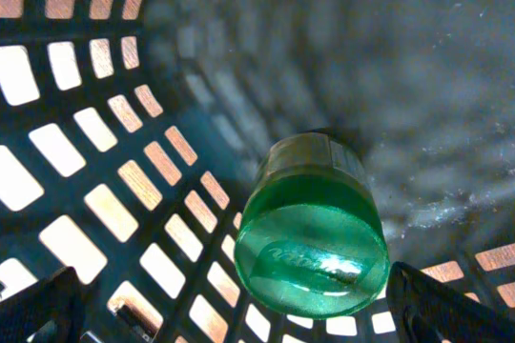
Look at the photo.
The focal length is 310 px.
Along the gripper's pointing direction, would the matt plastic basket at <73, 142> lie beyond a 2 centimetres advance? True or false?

True.

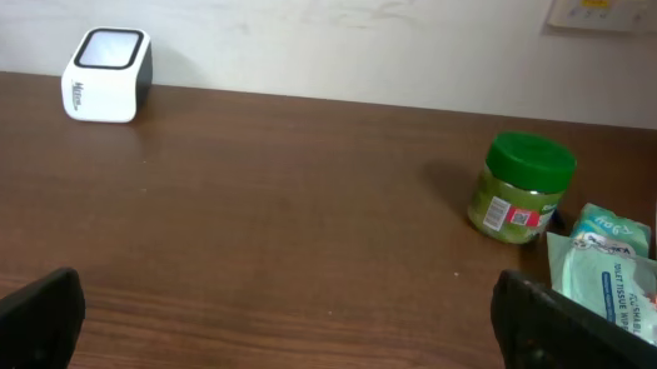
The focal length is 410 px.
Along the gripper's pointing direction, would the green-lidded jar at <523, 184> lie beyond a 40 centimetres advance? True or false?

False.

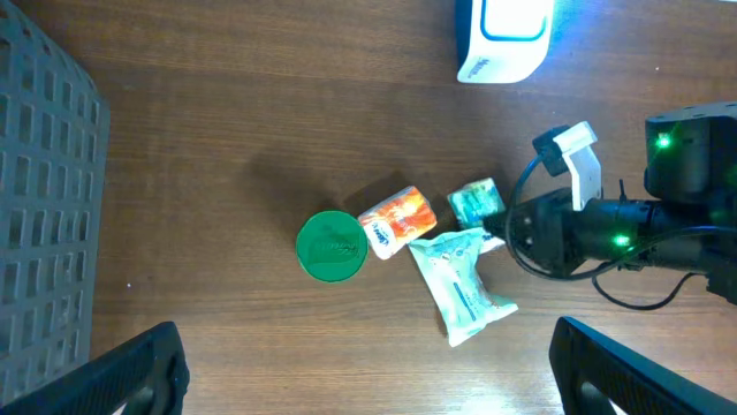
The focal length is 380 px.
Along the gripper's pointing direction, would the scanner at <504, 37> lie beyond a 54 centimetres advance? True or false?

False.

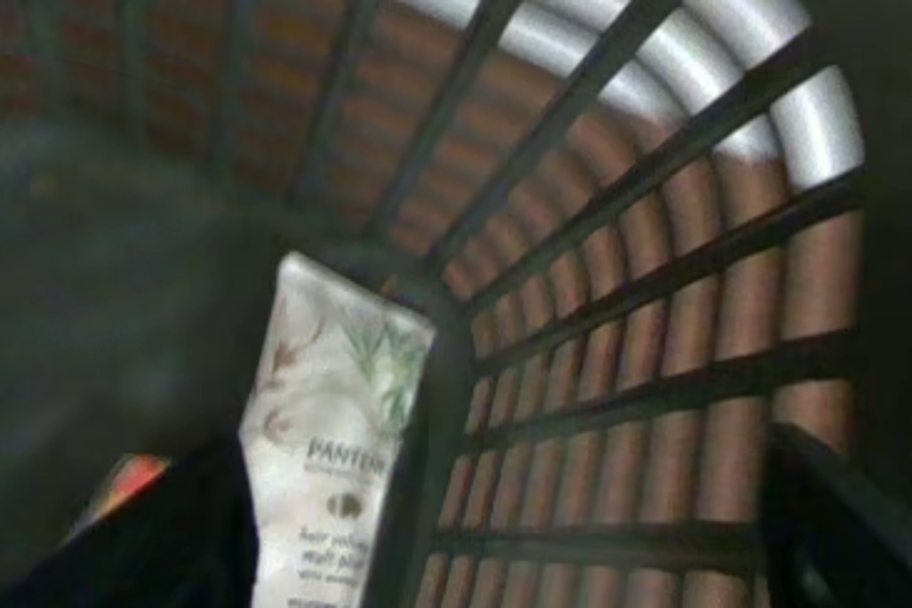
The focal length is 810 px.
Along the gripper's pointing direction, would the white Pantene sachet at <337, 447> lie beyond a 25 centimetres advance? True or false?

False.

